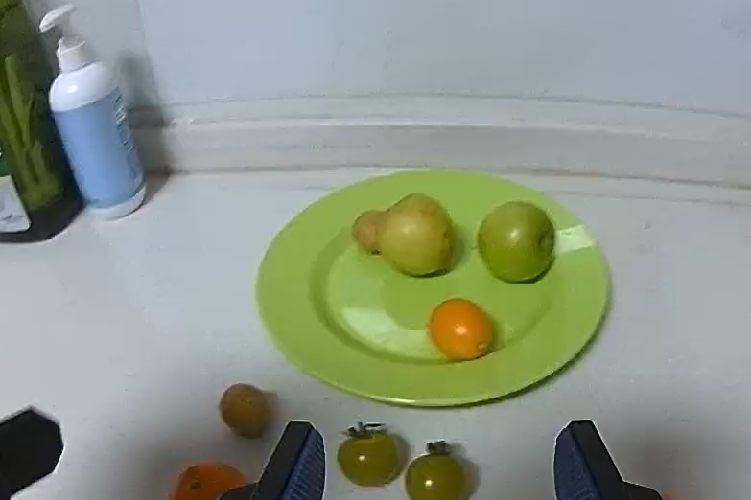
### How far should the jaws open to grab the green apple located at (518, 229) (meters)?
Something like 0.05 meters.

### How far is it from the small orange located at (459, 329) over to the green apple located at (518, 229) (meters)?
About 0.08 meters apart.

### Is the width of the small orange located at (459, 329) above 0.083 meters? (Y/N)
N

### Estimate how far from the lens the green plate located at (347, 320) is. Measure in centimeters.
It's 36 centimeters away.

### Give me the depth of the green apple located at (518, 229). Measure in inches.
Somewhere near 14 inches.

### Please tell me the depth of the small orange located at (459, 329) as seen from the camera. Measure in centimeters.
I'd say 32 centimeters.

